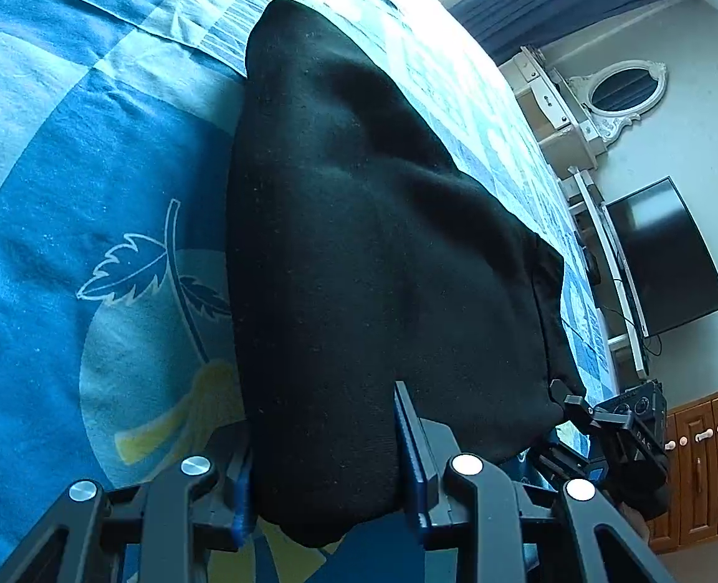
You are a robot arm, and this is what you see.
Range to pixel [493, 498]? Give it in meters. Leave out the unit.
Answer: 0.067
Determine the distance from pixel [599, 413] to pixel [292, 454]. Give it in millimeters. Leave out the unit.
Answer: 256
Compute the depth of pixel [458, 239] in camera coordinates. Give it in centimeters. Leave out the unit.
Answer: 20.8
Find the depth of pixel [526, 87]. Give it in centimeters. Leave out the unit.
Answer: 238.0
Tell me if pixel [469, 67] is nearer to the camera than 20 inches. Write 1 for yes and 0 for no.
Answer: 0
